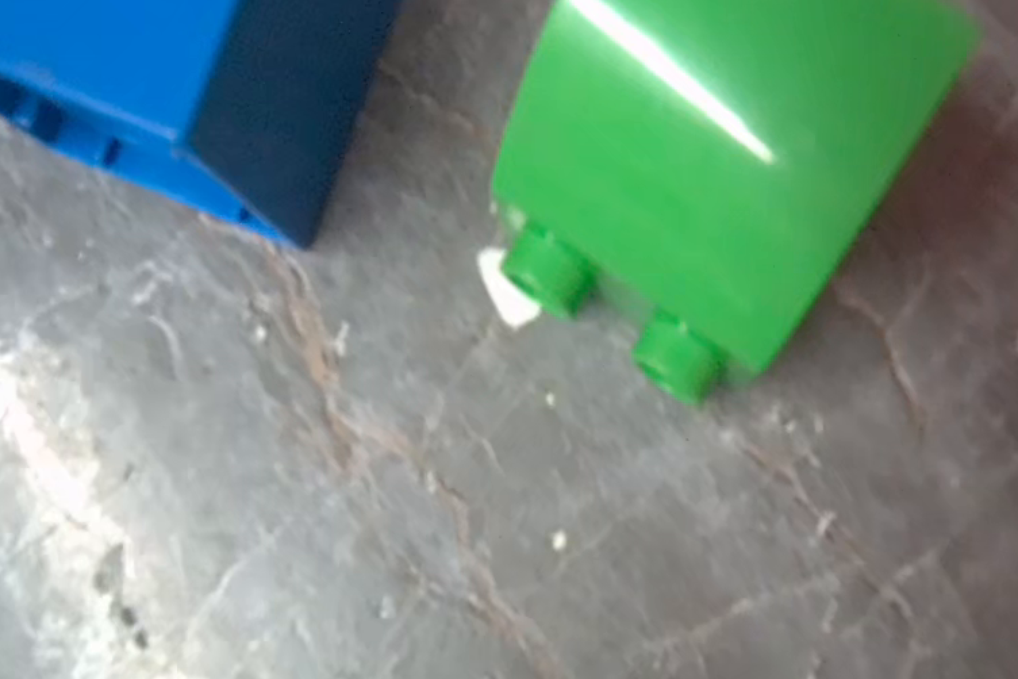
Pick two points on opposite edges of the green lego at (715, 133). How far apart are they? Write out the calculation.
True size ≈ 3.1 cm
Opposite edges: (546, 24), (861, 227)
Size in the image = √((861 − 546)² + (227 − 24)²) = 375 px
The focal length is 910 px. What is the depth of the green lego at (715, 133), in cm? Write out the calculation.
Distance from the camera = focal length × true size ÷ size in the image = 910 × 3.1 ÷ 375 = 7.5 cm
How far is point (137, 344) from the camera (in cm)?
10.3
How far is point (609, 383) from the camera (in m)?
0.104
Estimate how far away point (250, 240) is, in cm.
10.4
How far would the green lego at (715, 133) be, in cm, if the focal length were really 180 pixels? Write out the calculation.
Distance from the camera = focal length × true size ÷ size in the image = 180 × 3.1 ÷ 375 = 1.5 cm
